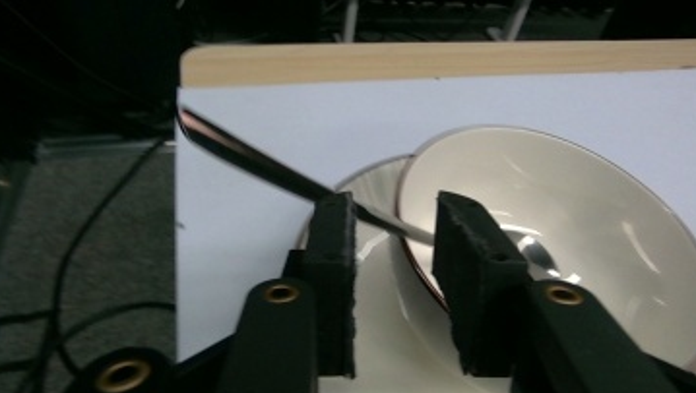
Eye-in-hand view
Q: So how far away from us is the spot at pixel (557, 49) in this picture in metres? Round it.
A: 0.46 m.
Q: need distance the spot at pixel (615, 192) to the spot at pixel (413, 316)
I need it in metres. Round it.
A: 0.11 m.
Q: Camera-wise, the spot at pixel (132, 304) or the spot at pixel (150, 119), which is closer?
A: The spot at pixel (132, 304).
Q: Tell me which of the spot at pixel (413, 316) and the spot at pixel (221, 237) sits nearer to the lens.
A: The spot at pixel (413, 316).
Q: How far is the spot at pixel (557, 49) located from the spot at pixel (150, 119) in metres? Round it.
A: 1.11 m.
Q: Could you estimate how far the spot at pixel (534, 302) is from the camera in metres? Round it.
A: 0.07 m.
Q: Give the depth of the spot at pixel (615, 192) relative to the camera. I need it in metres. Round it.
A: 0.17 m.
